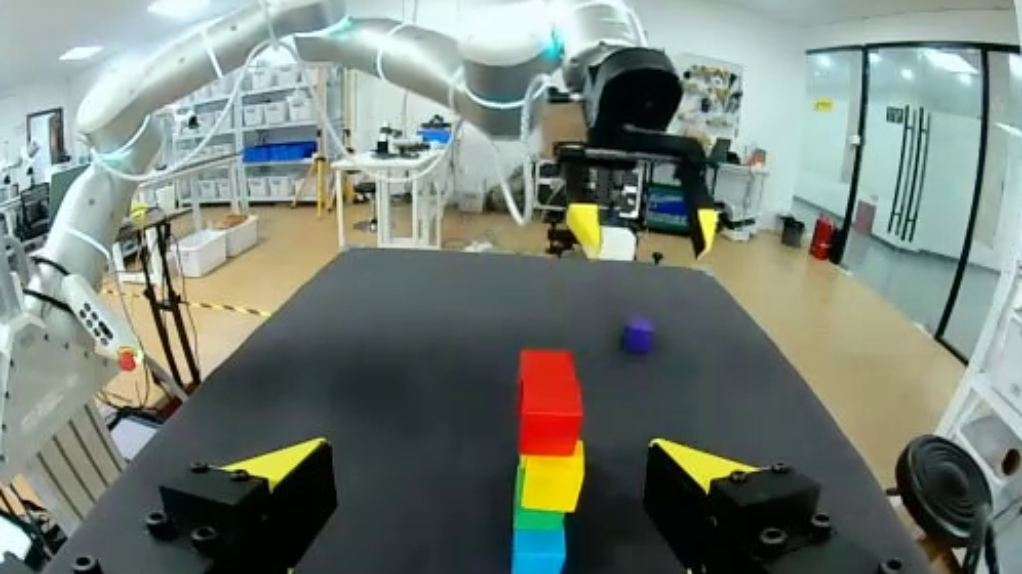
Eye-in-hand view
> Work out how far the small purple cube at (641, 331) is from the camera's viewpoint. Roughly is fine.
Roughly 48 centimeters.
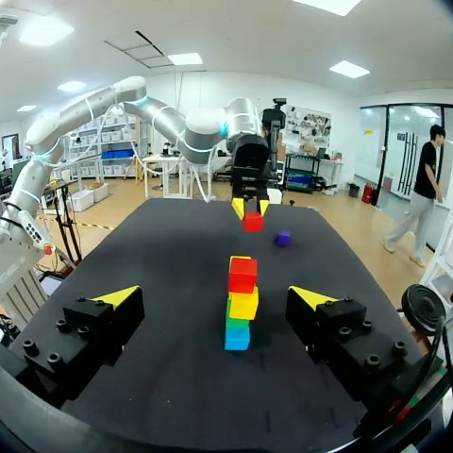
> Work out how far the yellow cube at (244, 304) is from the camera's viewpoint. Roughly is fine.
Roughly 21 centimeters.
